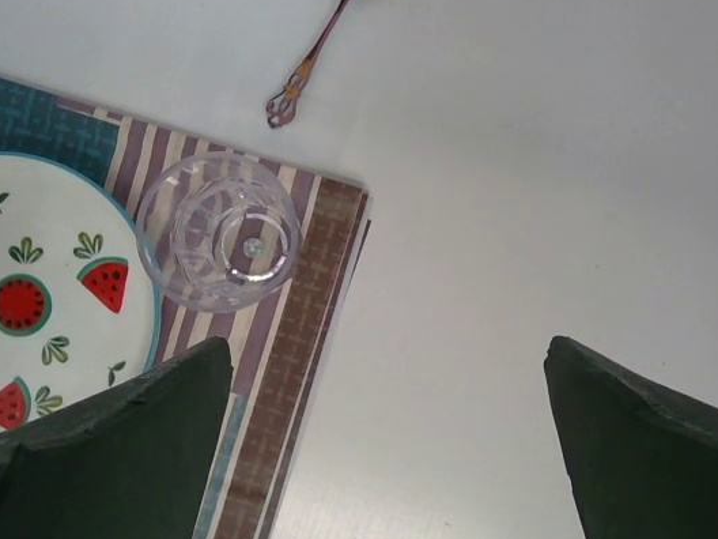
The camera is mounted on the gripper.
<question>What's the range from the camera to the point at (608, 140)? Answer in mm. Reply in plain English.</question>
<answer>Looks like 366 mm.</answer>
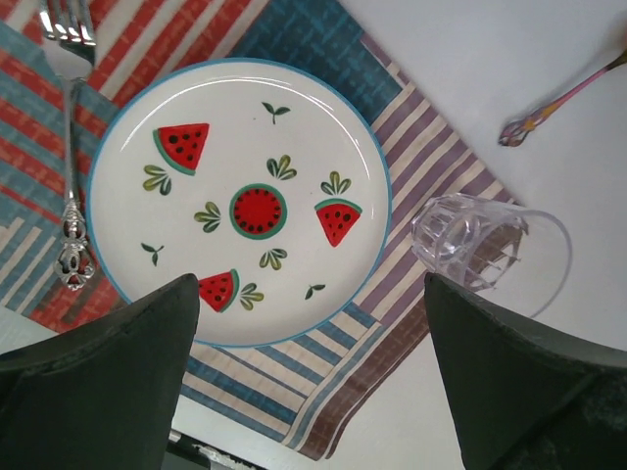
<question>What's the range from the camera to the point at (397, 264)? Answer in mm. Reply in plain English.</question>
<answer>Looks like 328 mm.</answer>
